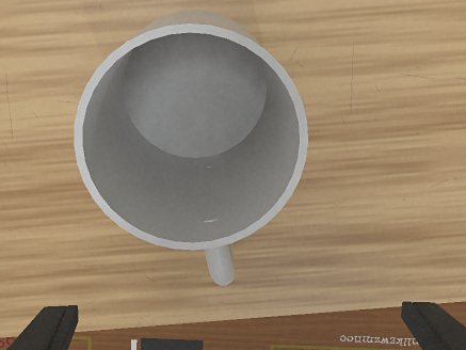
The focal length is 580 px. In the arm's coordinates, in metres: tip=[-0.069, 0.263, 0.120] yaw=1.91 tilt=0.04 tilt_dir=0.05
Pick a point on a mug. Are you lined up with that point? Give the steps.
Mug: pixel (191, 136)
Where the gripper would land: (217, 118)
Error right in the picture ≈ -0.015 m
Error up in the picture ≈ -0.010 m
Picture right, in the arm's axes = (cos(yaw), sin(yaw)) = (cos(1.91), sin(1.91)) = (-0.333, 0.943)
Picture up, in the arm's axes = (-sin(yaw), cos(yaw)) = (-0.943, -0.333)
Move = error right * picture right + error up * picture up = -0.015 * (-0.333, 0.943) + (-0.010) * (-0.943, -0.333) = (0.014, -0.011) m
Goal = tip + move = (-0.069, 0.263) + (0.014, -0.011) = (-0.055, 0.252) m
Distance to move = sqrt(0.014^2 + (-0.011)^2) = 0.018 m
Lined up (within 0.02 m)? 0.018 < 0.02, so yes
